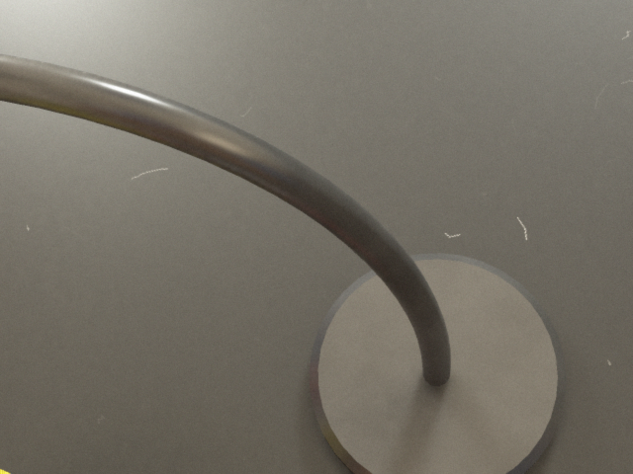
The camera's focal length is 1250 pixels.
Based on this photo, what's the distance between pixel (414, 385) and pixel (429, 362) in centimetres? Return JSON.
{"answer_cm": 5.3}
Find out if pixel (39, 392) is farther than 94 centimeters from the camera
Return JSON.
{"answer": false}
From this vantage point, how far off is pixel (414, 385) in centimetres? Return JSON.
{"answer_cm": 64.6}
I'd like the distance from the camera to pixel (532, 303). Give it in centimetres. Return JSON.
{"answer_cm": 65.6}
